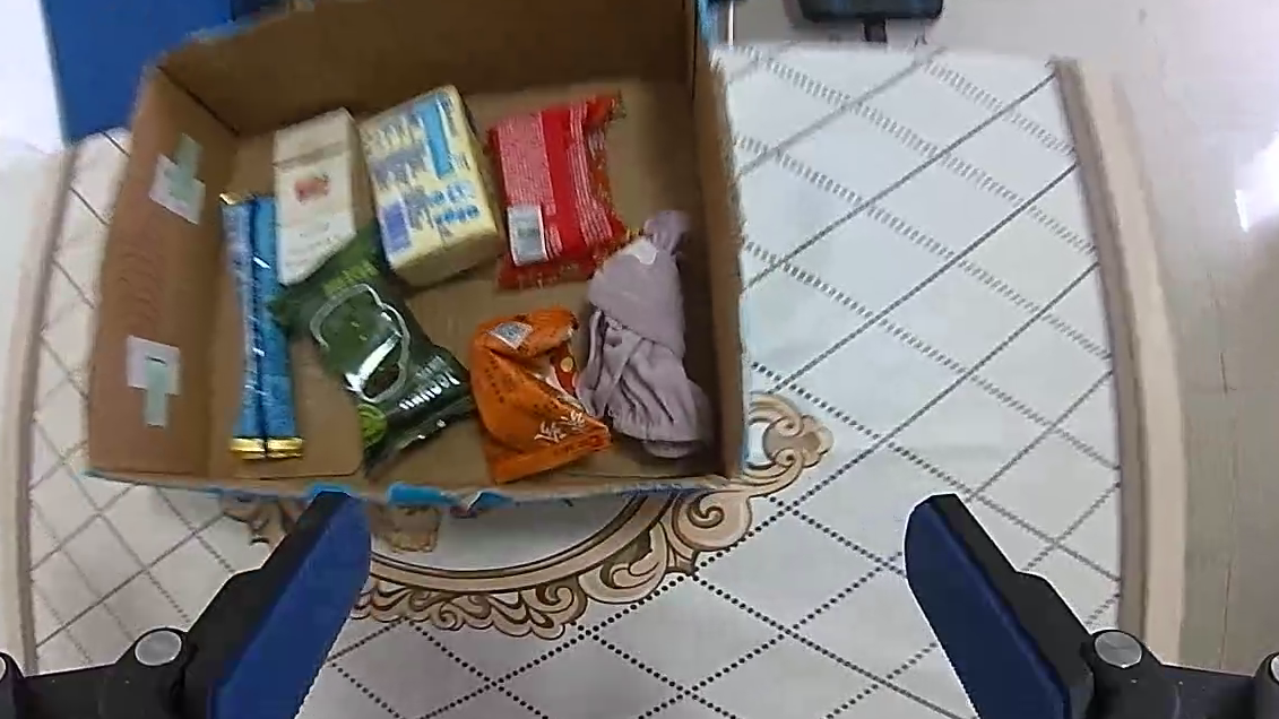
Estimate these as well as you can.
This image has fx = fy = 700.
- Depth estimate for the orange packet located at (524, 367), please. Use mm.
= 326
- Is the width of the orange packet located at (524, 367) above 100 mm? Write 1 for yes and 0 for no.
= 0
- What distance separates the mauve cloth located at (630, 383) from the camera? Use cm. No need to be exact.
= 32
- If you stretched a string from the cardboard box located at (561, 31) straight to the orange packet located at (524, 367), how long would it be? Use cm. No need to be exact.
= 19
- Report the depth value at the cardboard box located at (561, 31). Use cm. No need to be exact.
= 37
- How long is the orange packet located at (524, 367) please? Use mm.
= 75
